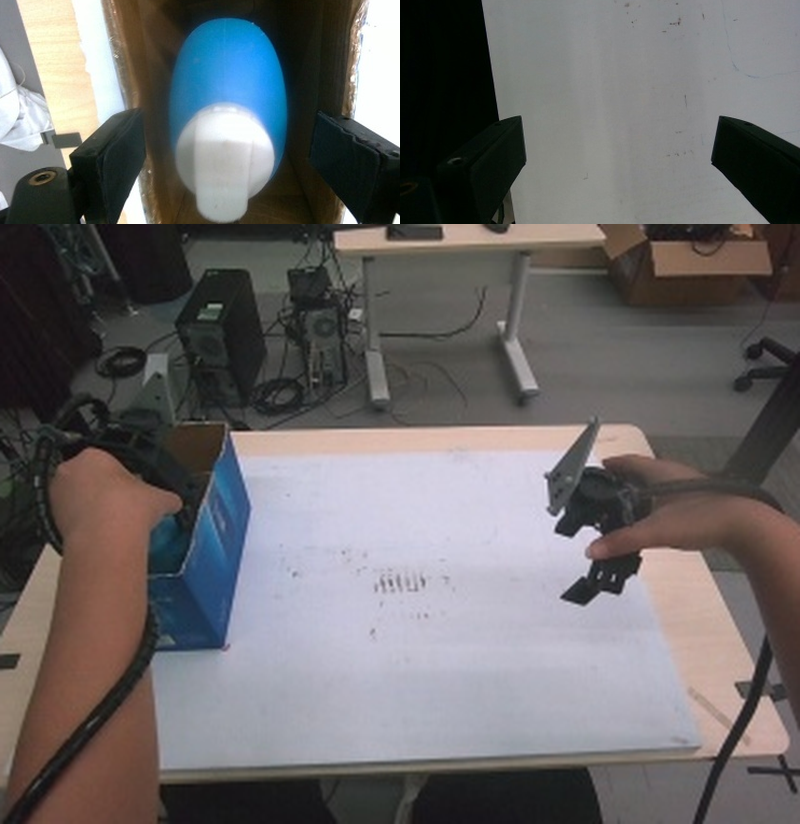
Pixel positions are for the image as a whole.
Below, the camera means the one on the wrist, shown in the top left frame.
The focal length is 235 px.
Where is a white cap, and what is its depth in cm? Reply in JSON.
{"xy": [225, 159], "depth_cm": 7.1}
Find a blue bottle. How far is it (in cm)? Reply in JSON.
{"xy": [226, 93], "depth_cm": 8.6}
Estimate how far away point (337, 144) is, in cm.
7.9
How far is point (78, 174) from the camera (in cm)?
6.6
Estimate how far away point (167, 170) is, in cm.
14.7
